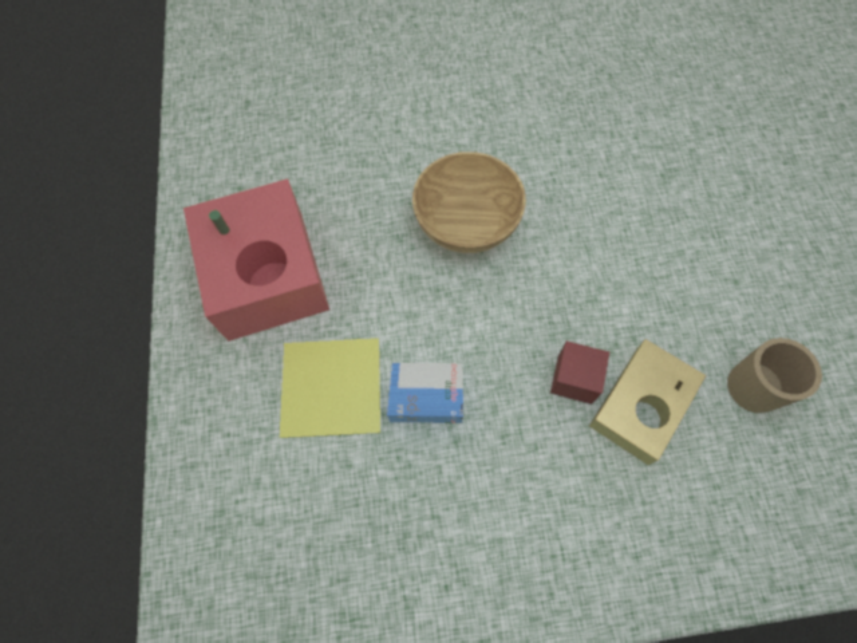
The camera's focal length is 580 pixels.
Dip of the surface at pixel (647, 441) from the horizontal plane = 1 degree
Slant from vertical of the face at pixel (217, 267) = 90 degrees
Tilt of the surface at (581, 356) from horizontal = 0 degrees
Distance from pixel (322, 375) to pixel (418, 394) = 3 in
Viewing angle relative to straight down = 23 degrees
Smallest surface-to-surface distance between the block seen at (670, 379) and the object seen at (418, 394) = 4 in
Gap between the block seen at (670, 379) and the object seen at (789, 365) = 1 in
